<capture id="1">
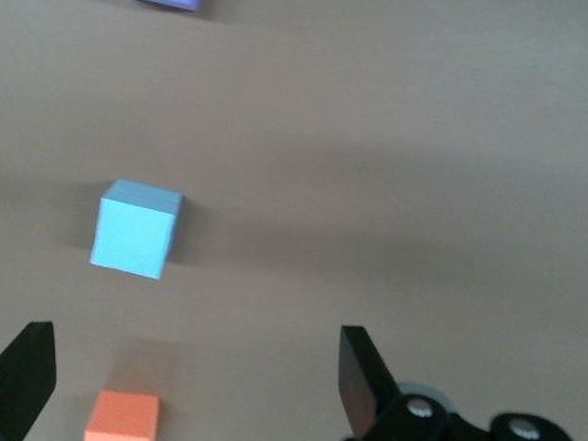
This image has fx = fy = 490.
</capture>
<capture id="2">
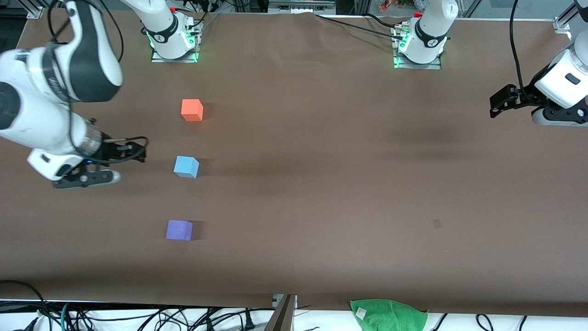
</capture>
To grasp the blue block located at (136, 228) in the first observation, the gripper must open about 6.4 cm.
